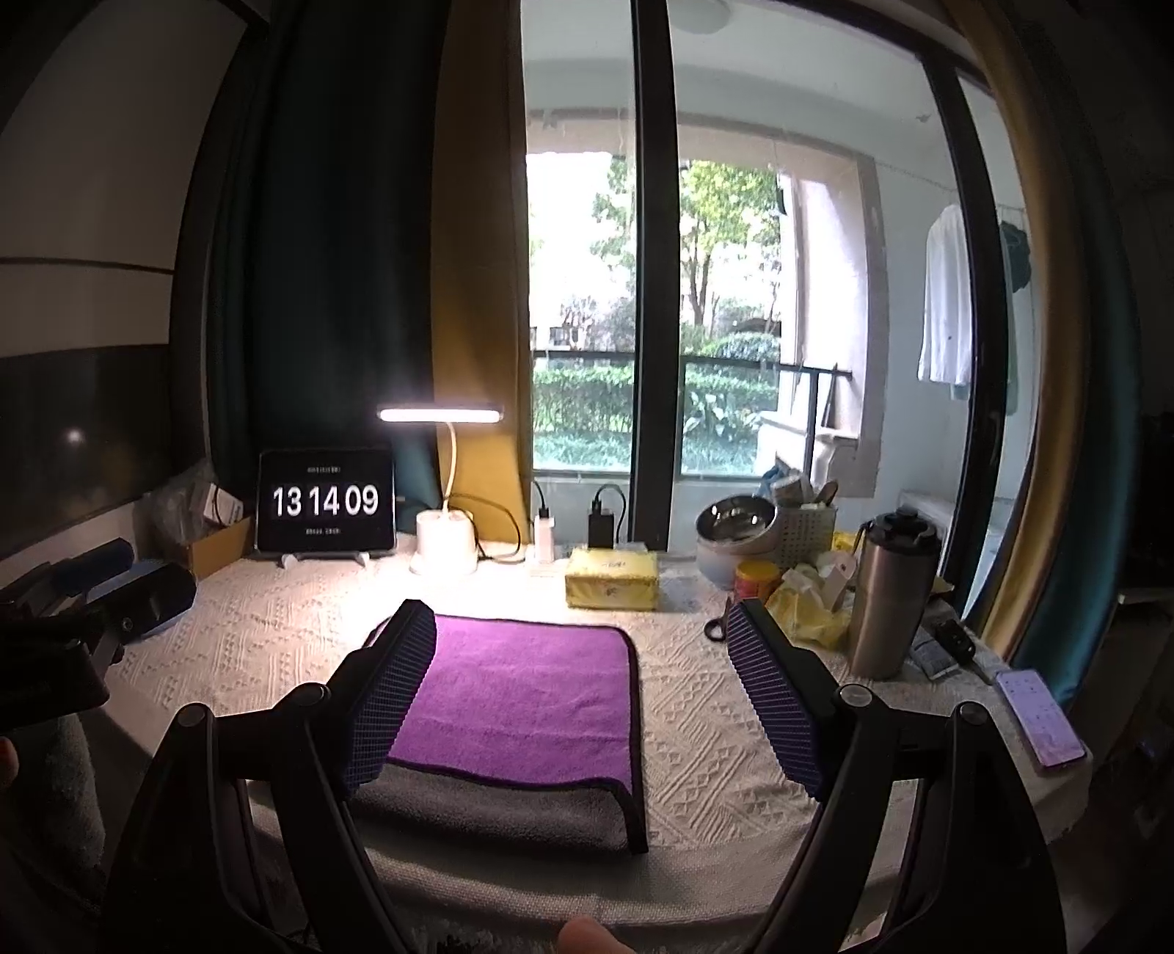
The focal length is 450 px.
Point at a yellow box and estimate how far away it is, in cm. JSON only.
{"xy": [601, 577], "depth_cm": 56.3}
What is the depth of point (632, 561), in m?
0.598
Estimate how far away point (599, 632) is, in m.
0.511
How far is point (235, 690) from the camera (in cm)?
32.4
